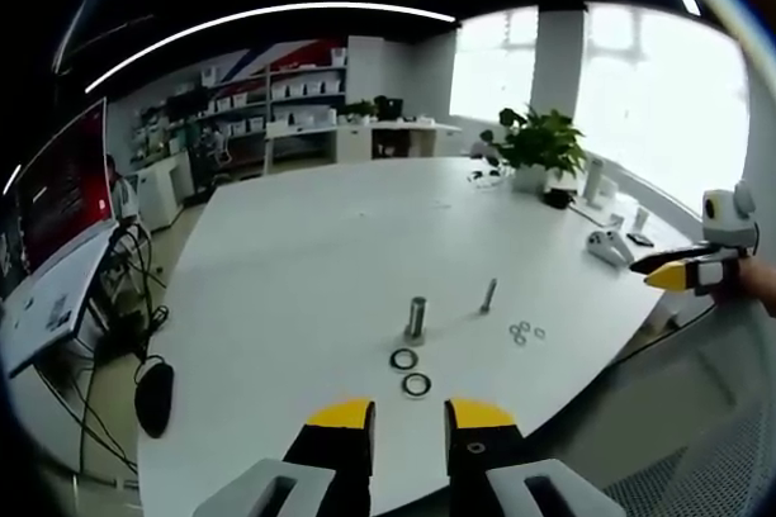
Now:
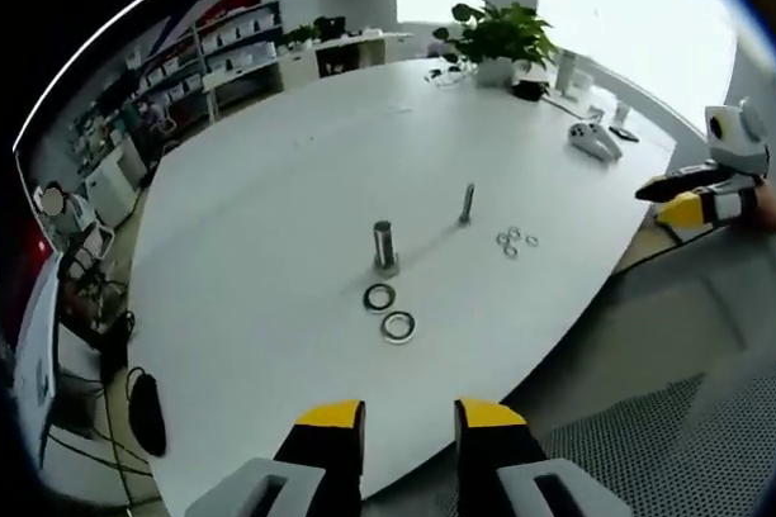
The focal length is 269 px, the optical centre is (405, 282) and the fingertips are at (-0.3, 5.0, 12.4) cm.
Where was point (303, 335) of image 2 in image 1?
[331, 376]
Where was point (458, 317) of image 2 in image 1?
[469, 386]
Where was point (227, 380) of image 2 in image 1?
[247, 393]
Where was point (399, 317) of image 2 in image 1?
[418, 378]
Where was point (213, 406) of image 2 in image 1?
[227, 409]
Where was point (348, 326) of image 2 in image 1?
[371, 377]
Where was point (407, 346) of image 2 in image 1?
[422, 402]
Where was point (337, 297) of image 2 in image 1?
[366, 353]
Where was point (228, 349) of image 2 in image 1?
[255, 369]
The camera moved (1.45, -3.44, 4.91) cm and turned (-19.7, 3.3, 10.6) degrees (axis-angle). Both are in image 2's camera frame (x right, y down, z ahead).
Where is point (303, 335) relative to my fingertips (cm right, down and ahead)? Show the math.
Match in image 1: (331, 376)
Lens distortion: too large to triangulate
Estimated depth ≈ 27.2 cm
Right of the camera ≈ -11.1 cm
Down from the camera ≈ 5.7 cm
From the fingertips = (right, down, depth) - fingertips = (-11.1, 5.7, 27.2) - (-0.3, 5.0, 12.4) = (-10.8, 0.7, 14.8) cm
Between the fingers? no
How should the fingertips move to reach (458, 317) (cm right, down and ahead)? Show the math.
Match in image 1: (469, 386)
Lens distortion: too large to triangulate
Estimated depth ≈ 28.0 cm
Right of the camera = (x - centre x) × depth / focal length = (458 - 405) × 28.0 / 269 = 5.5 cm
Down from the camera = (y - centre y) × depth / focal length = (317 - 282) × 28.0 / 269 = 3.6 cm
From the fingertips = (right, down, depth) - fingertips = (5.5, 3.6, 28.0) - (-0.3, 5.0, 12.4) = (5.8, -1.4, 15.6) cm
Between the fingers? no
